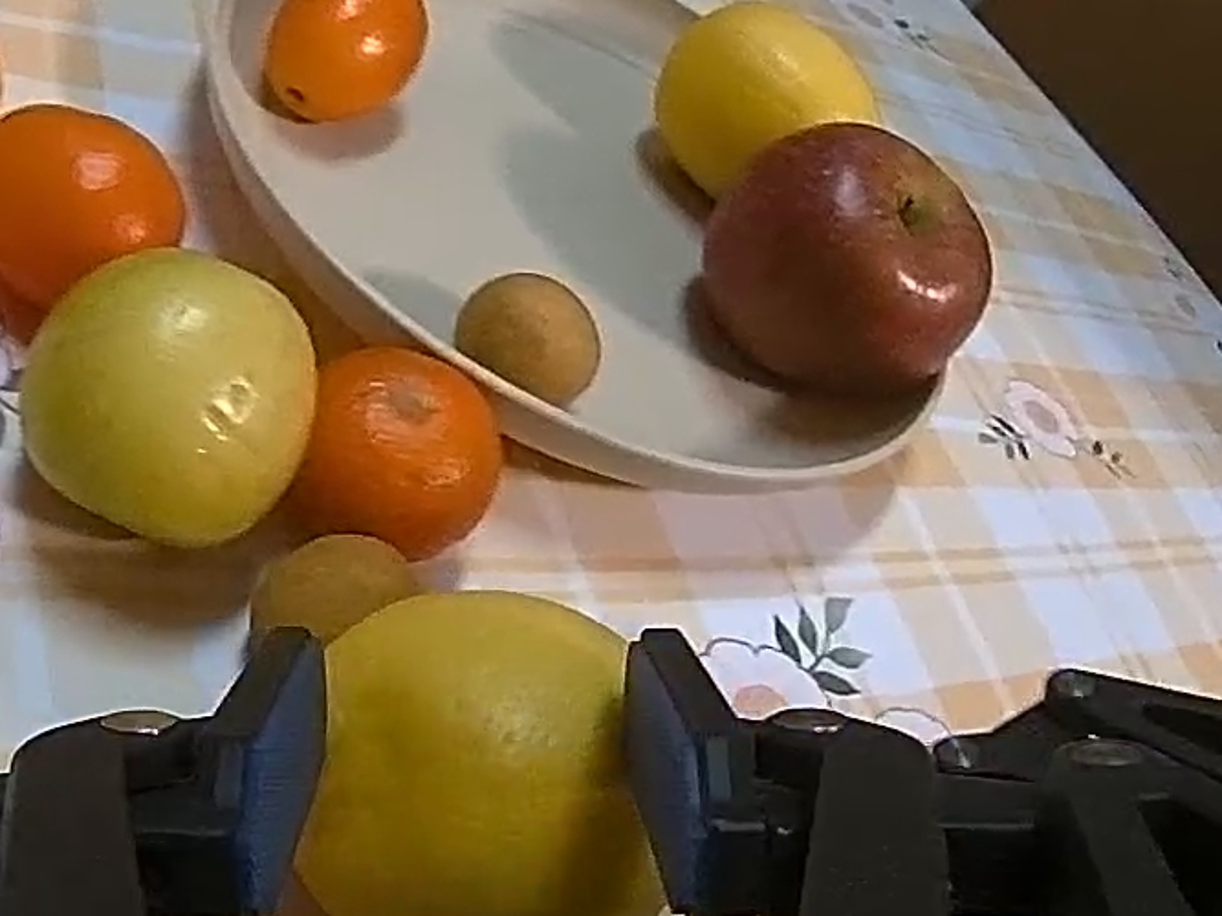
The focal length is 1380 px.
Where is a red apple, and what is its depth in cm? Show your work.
Pixel: (845, 261)
Opposite edges: (736, 180), (958, 346)
Span in the image = sqrt((958 - 736)^2 + (346 - 180)^2) = 277 px
True span ≈ 6.2 cm
Depth = focal length * true span / span in the image = 1380 * 6.2 / 277 = 30.9 cm
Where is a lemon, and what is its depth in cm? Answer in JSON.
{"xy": [479, 847], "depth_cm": 14.0}
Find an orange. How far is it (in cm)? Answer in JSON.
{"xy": [407, 451], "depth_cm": 22.1}
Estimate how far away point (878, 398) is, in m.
0.305
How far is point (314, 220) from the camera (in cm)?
28.8
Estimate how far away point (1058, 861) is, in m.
0.083
